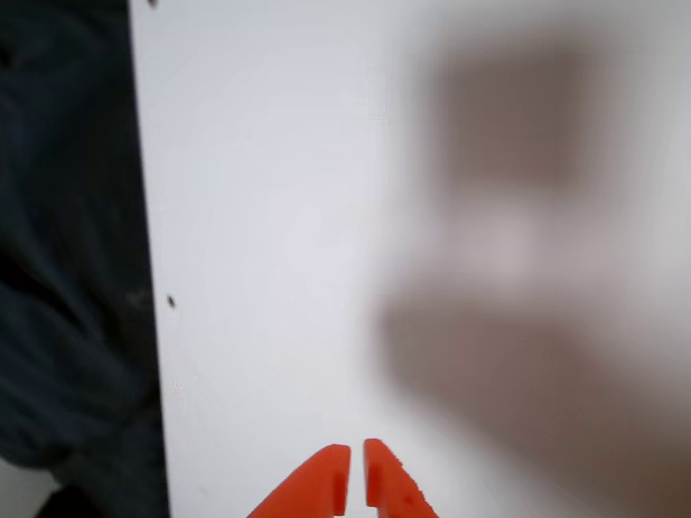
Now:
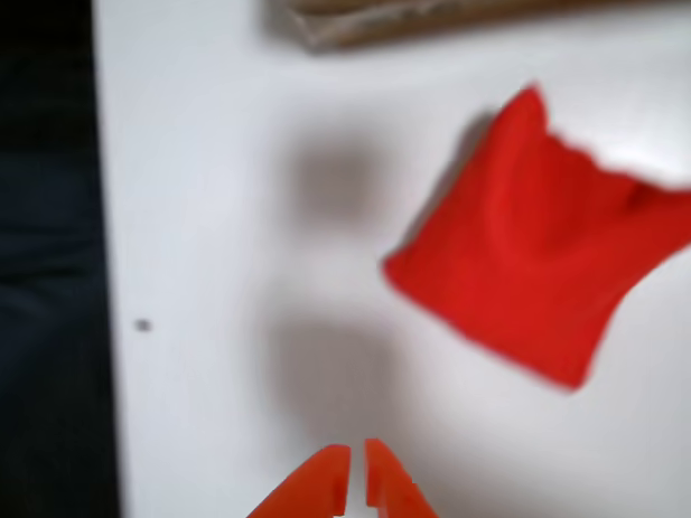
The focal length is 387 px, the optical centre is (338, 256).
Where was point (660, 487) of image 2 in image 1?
out of view
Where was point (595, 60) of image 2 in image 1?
out of view
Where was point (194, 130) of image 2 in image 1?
out of view
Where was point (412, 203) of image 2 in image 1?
out of view
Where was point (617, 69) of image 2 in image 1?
out of view
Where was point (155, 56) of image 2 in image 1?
out of view
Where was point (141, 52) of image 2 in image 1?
out of view
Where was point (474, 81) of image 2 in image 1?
out of view
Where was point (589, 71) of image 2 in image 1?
out of view
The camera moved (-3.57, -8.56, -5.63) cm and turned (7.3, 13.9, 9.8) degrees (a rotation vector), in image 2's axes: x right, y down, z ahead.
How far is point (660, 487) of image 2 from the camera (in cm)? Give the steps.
Same point in image 1: out of view, so can't triangulate
Depth ≈ 14.4 cm
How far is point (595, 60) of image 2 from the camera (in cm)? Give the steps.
Same point in image 1: out of view, so can't triangulate
Depth ≈ 12.7 cm
